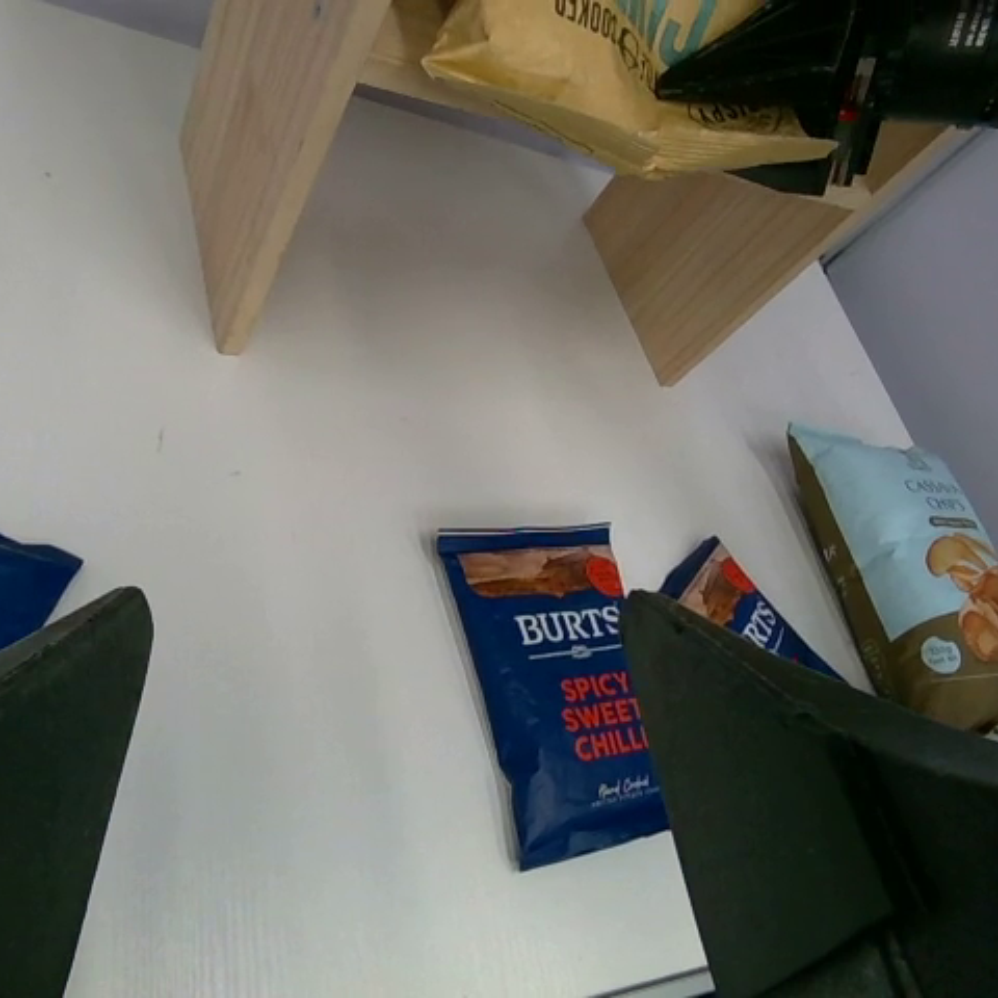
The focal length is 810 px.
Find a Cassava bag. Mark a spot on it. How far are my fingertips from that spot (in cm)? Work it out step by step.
Where the fingertips would meet: at (391, 611), depth: about 14.9 cm
Cassava bag: at (899, 572), depth: about 60.9 cm
Forward = object depth - fingertip depth = 60.9 - 14.9 = 46.0 cm
Right of the fingertips: about 37.9 cm
Down from the fingertips: about 3.1 cm
Distance = sqrt(forward^2 + right^2 + down^2) = sqrt(46.0^2 + 37.9^2 + 3.1^2) = 59.7 cm
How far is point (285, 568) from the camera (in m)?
0.457
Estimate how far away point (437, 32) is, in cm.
35.2
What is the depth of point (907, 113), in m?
0.378
